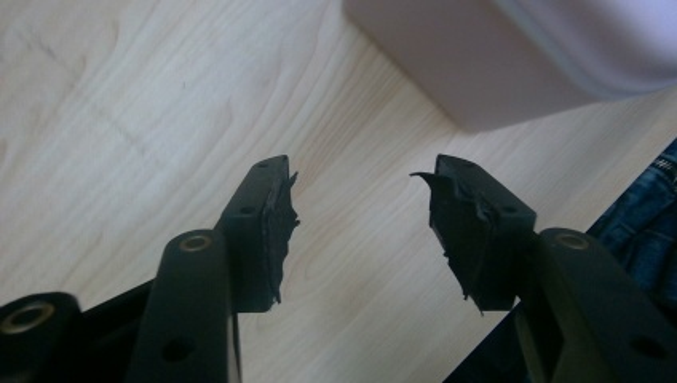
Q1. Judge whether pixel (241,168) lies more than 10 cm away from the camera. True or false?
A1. true

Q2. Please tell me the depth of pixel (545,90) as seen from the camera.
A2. Depth: 14 cm.

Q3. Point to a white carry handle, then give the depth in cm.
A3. I don't see a white carry handle.

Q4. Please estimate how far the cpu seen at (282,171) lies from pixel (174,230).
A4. I can't see the cpu here.

